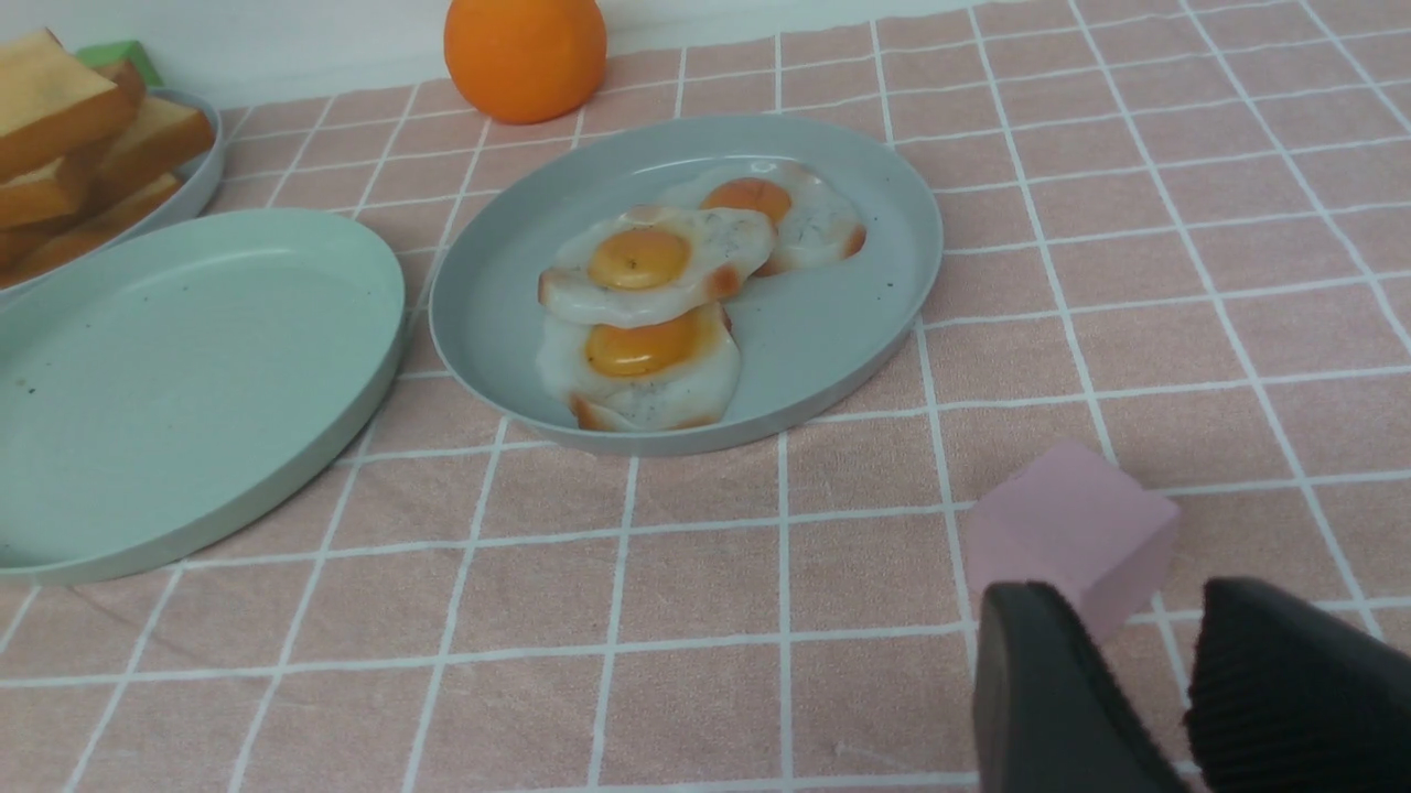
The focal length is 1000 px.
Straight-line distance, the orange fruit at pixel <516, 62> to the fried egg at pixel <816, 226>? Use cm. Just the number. 17.6
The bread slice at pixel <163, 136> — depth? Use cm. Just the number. 46.4
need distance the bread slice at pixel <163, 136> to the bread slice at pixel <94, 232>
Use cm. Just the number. 5.6
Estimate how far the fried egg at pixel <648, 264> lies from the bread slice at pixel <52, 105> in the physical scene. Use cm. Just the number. 27.1
